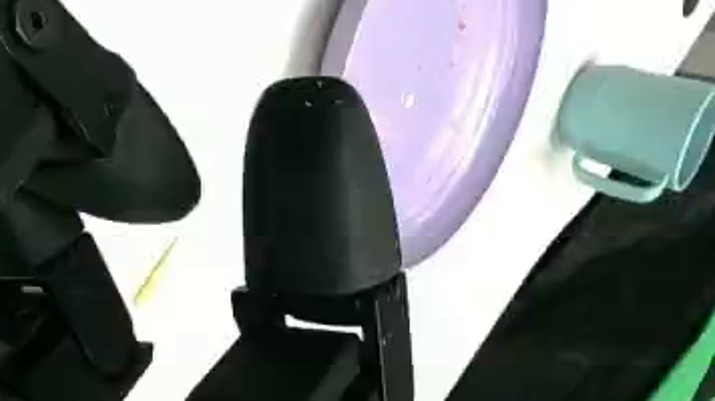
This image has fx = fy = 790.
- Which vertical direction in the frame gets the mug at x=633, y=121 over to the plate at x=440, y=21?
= up
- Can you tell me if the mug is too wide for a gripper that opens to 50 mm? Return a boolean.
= True
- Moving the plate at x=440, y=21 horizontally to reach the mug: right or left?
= right
